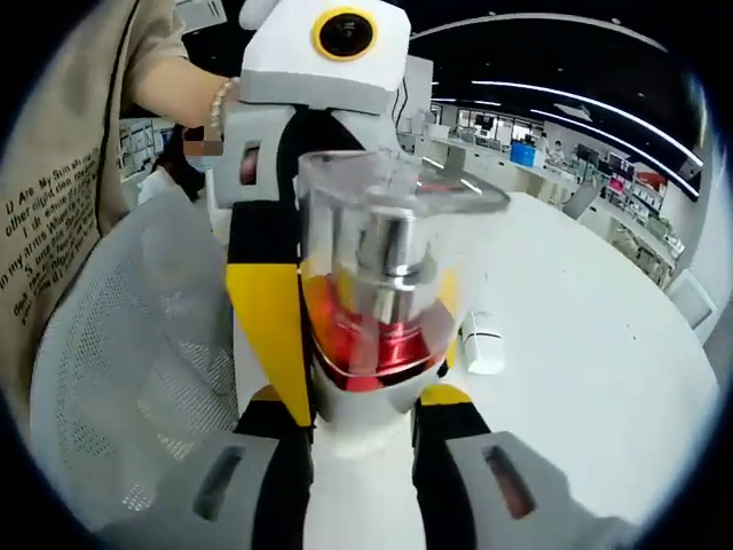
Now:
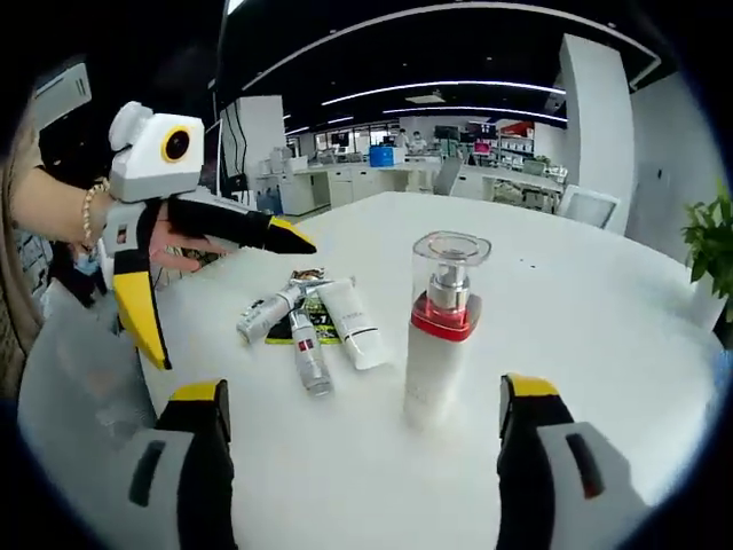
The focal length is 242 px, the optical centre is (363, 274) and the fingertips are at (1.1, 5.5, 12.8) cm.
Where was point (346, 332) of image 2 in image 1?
[472, 329]
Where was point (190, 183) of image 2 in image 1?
[371, 103]
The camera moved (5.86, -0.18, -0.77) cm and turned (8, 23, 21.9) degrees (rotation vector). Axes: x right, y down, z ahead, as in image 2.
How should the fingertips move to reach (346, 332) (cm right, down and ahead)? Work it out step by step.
In image 1: (472, 329)
Lens distortion: too large to triangulate
Depth by eye: about 26.7 cm
Right of the camera: about -1.9 cm
Down from the camera: about 6.6 cm
Offset = (right, down, depth) - fingertips = (-1.9, 6.6, 26.7) - (1.1, 5.5, 12.8) = (-3.0, 1.1, 13.9) cm
Is that point where the fingertips would close? no
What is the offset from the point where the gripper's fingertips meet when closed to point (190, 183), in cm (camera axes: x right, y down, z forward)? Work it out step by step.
In image 1: (371, 103)
Lens distortion: too large to triangulate
Depth by eye: about 15.1 cm
Right of the camera: about -14.3 cm
Down from the camera: about -7.5 cm
Offset = (right, down, depth) - fingertips = (-14.3, -7.5, 15.1) - (1.1, 5.5, 12.8) = (-15.4, -13.0, 2.3) cm
Is that point where the fingertips would close? no
